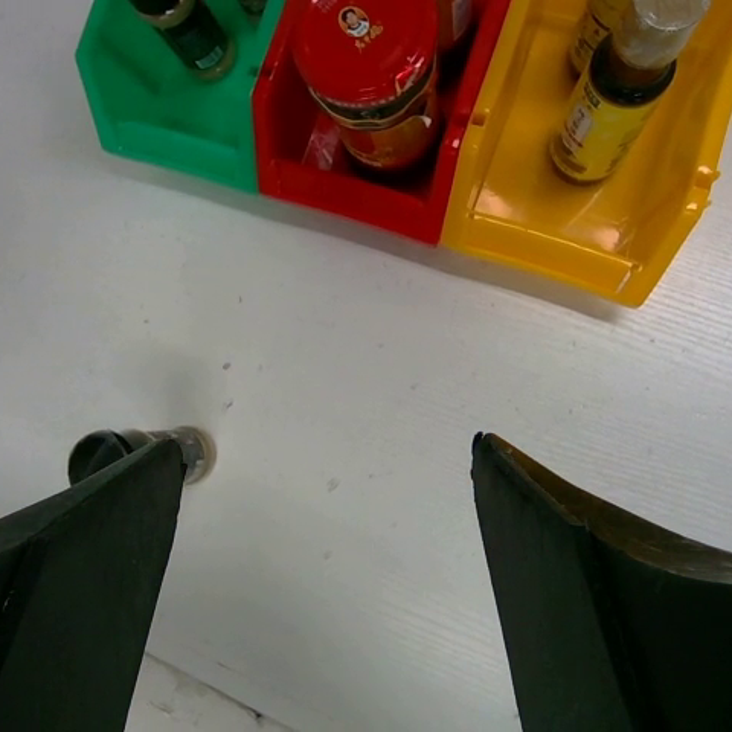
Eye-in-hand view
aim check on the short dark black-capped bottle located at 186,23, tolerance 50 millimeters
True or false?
false
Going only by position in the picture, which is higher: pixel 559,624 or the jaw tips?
the jaw tips
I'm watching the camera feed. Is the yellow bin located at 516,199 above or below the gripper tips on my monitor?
above
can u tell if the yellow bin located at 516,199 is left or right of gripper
right
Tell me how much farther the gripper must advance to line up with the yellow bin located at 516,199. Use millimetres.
about 240 millimeters
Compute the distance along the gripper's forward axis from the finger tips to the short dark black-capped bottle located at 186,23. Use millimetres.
about 316 millimeters
